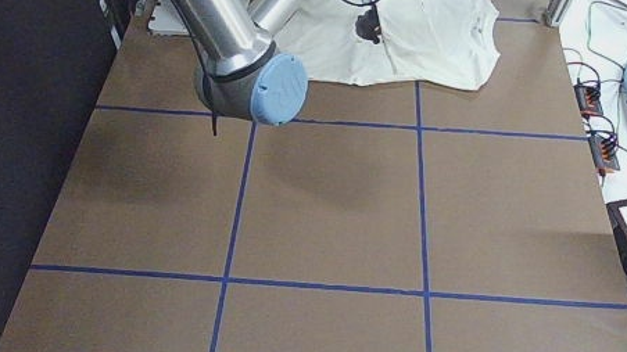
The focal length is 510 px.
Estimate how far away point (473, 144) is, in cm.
121.5
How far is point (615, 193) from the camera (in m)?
1.252
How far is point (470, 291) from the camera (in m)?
1.009
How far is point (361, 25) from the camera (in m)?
1.445
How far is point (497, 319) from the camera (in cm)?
97.8
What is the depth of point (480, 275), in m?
1.028
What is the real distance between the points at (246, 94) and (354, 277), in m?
0.461
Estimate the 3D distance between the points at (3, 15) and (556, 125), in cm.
121.2
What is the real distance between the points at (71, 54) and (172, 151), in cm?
33.3
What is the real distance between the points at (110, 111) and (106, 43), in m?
0.240
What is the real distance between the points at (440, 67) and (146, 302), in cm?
90.1
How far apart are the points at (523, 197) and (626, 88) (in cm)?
56.8
